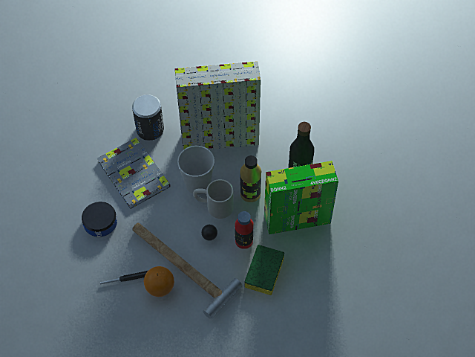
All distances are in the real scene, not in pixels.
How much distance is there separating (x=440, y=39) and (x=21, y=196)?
1241 mm

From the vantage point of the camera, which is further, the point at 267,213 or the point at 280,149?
the point at 280,149

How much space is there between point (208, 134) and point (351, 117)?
15.72 inches

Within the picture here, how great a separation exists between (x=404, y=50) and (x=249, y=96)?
0.591 meters

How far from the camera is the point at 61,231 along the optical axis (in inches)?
83.40

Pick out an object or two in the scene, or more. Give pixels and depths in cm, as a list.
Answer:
- ball (209, 232): 207.2 cm
- cup (196, 165): 217.6 cm

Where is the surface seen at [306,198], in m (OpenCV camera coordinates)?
(0.160, 0.048, 1.995)

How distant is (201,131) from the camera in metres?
2.169

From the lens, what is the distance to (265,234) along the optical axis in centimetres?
211.1

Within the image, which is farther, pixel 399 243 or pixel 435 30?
pixel 435 30

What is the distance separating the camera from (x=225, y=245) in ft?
6.874

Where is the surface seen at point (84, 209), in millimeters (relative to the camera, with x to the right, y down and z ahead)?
(-378, 76, 2113)

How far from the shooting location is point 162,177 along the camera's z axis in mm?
2182

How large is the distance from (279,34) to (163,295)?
0.874m

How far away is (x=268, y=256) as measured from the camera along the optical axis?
2.045m

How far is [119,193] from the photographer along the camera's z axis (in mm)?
2175

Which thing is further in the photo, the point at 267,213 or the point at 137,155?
the point at 137,155

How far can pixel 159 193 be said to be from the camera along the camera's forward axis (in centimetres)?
217.5
